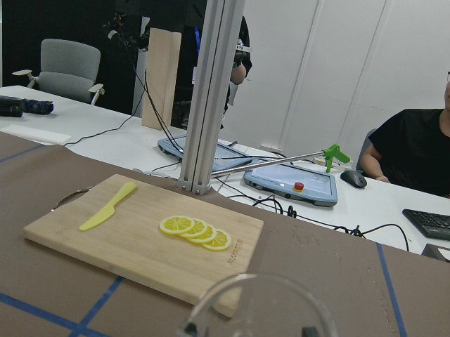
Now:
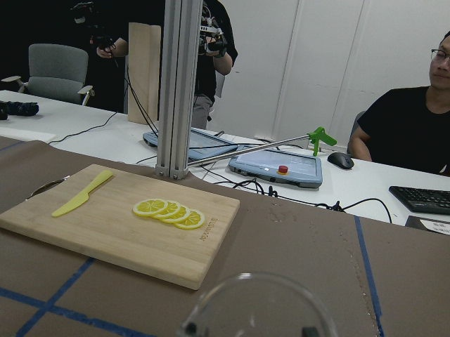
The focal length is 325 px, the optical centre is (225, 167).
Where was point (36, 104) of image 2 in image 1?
[51, 103]
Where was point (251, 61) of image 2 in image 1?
[263, 70]
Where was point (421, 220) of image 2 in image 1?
[439, 249]
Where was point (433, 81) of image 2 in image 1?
[447, 104]
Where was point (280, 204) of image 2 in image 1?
[303, 226]
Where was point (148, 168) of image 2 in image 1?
[169, 180]
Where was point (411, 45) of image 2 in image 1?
[424, 64]
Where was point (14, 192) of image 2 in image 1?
[38, 199]
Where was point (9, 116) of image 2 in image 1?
[24, 114]
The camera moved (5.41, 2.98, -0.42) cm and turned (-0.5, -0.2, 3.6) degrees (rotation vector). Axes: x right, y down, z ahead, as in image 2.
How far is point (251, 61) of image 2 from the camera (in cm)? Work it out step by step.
Match in image 1: (263, 70)
Lens distortion: small
With the camera's turn undone = (263, 70) rotated by (0.5, 0.2, -3.6) degrees = (258, 65)
Disparity in x = 258 - 251 = 7 px, too small to triangulate
Depth by eye ≈ 245.8 cm
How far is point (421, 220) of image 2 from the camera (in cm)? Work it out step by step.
Match in image 1: (439, 249)
Lens distortion: small
With the camera's turn undone = (439, 249) rotated by (0.5, 0.2, -3.6) degrees = (445, 233)
Disparity in x = 445 - 421 = 24 px
Pixels from centre = 445 - 225 = 220 px
Depth = (focal length × move right - pixels from centre × move ahead) / disparity = (325 × 5.41 - 220 × (-0.42)) / 24 = (1758.25 - (-92.4)) / 24 = 1850.65 / 24 = 77.1 cm
